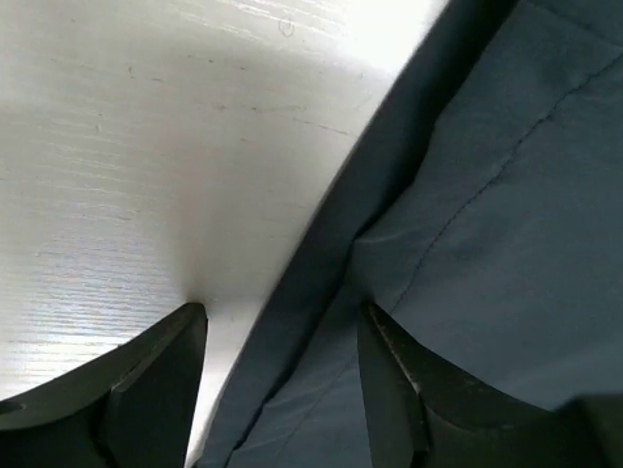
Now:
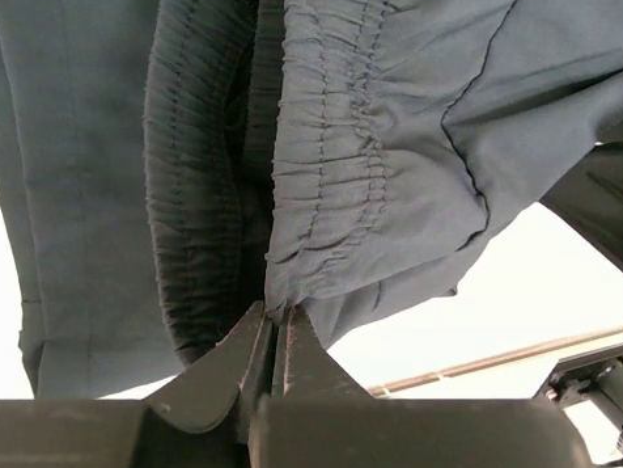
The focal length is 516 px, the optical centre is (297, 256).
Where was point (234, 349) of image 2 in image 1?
on the gripper
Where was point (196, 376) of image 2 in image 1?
on the gripper
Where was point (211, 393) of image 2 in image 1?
on the gripper
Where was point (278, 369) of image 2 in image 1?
on the gripper
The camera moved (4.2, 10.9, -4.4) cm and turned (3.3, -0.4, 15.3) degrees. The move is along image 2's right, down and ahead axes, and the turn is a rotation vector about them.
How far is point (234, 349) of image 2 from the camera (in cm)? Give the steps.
Same point in image 1: it moves with the camera, so can't triangulate
Depth by eye ≈ 10.5 cm
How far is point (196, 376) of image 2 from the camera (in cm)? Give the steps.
Same point in image 1: it moves with the camera, so can't triangulate
Depth by eye ≈ 9.0 cm
